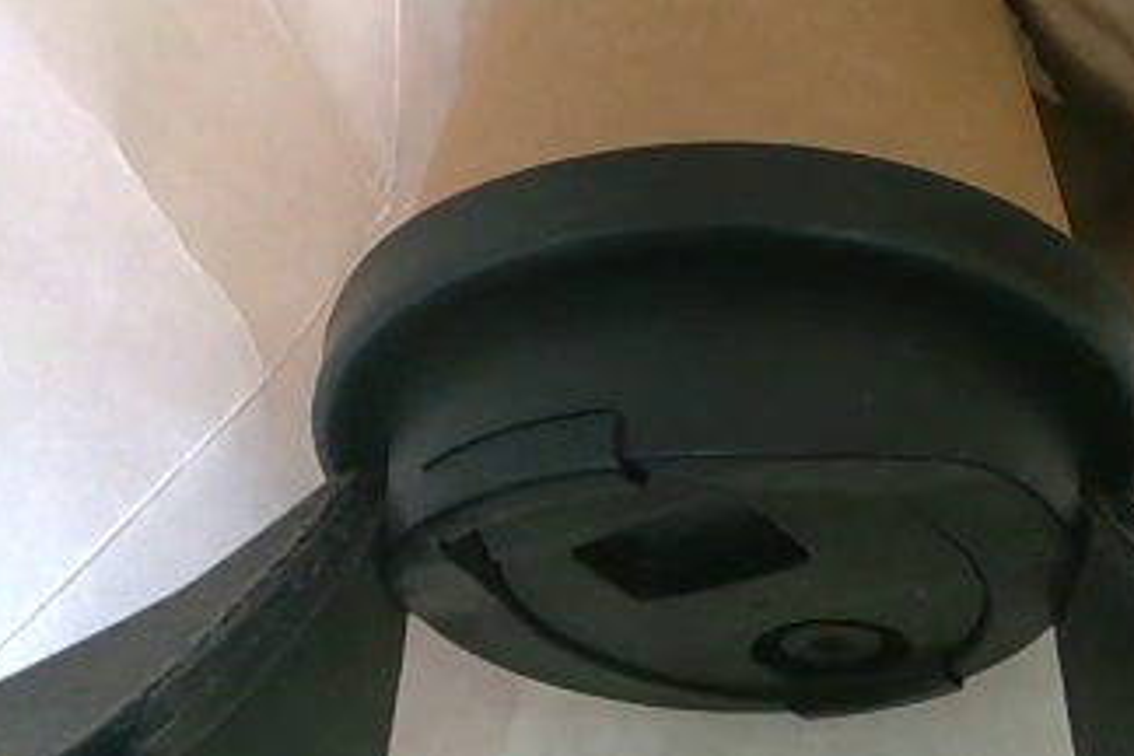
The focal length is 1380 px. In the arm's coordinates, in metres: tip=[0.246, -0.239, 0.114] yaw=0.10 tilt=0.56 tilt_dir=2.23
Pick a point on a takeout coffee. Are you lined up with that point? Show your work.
Takeout coffee: at (736, 19)
Where the gripper would land: (735, 508)
Error right in the picture ≈ -0.007 m
Error up in the picture ≈ 0.049 m
Picture right, in the arm's axes = (cos(yaw), sin(yaw)) = (cos(0.10), sin(0.10)) = (0.995, 0.100)
Picture up, in the arm's axes = (-sin(yaw), cos(yaw)) = (-0.100, 0.995)
Move = error right · picture right + error up · picture up = -0.007 · (0.995, 0.100) + 0.049 · (-0.100, 0.995) = (-0.012, 0.048) m
Goal = tip + move = (0.246, -0.239) + (-0.012, 0.048) = (0.234, -0.191) m
Length of the move = √((-0.012)² + 0.048²) = 0.049 m
Lined up (within 0.02 m)? 0.049 ≥ 0.02, so no
